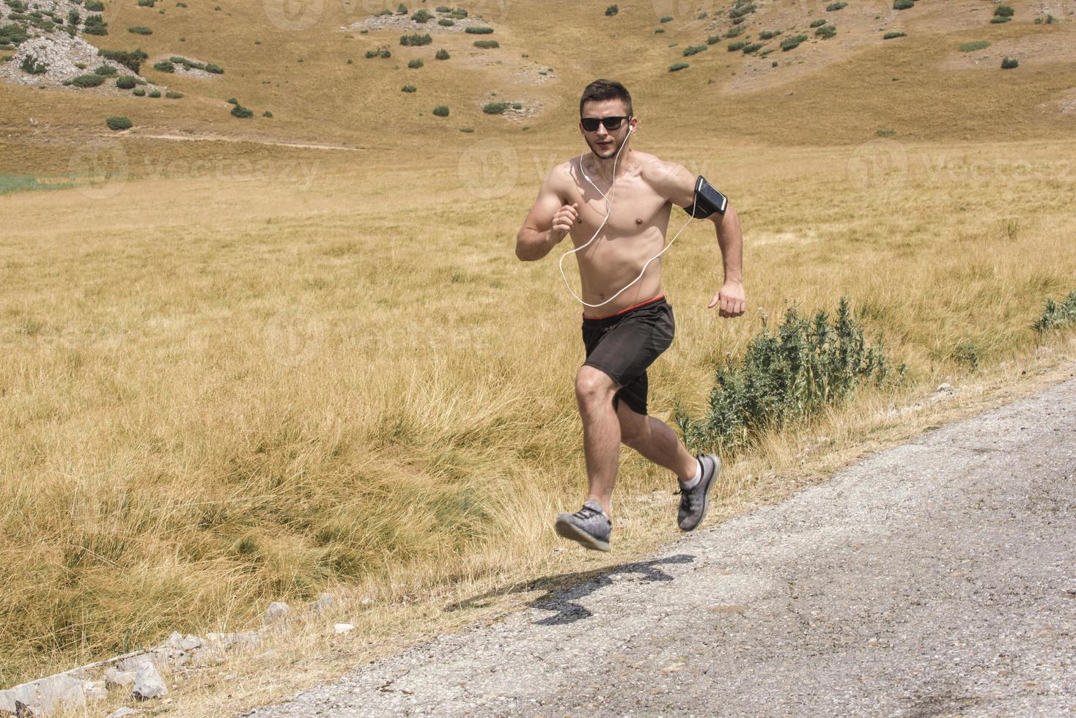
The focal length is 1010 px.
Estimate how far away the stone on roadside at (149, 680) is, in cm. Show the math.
Endpoints: (149, 661), (149, 699)
Actual size ≈ 16.2 cm
Size in the image = 699 - 661 = 38 px
Depth = focal length × actual size / size in the image = 1010 × 16.2 / 38 = 430.6 cm
